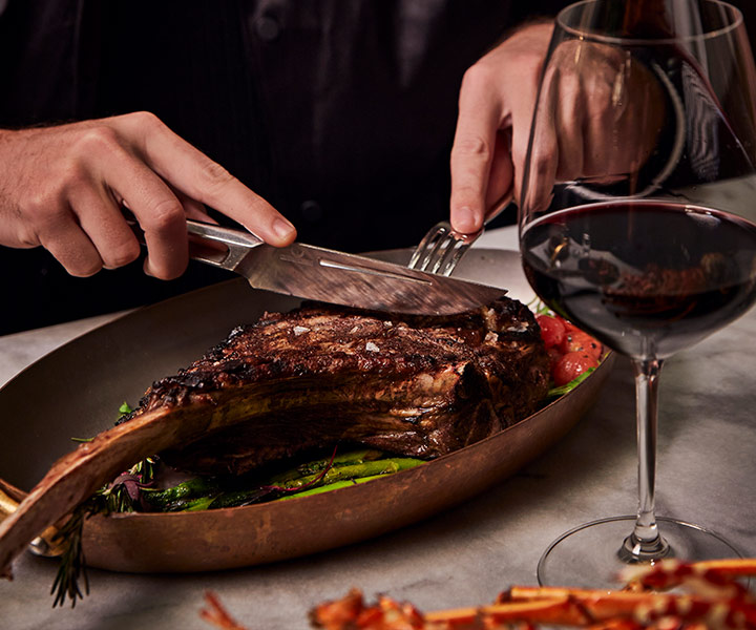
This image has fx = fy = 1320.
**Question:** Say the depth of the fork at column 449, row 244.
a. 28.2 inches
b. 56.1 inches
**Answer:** a

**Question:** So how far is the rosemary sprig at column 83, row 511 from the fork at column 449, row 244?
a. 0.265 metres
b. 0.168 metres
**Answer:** a

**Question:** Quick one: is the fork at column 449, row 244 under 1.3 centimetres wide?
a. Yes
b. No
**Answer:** b

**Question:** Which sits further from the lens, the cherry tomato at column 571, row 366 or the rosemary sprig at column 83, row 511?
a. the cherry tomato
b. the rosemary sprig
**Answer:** a

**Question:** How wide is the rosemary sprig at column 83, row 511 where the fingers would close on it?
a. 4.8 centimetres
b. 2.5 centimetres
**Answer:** b

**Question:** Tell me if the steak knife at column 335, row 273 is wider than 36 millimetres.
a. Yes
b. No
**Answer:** b

